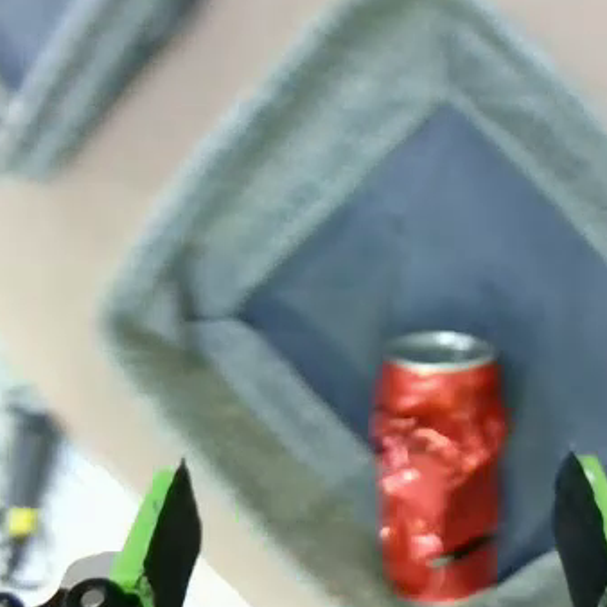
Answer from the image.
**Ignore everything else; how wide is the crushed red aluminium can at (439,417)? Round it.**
2 inches

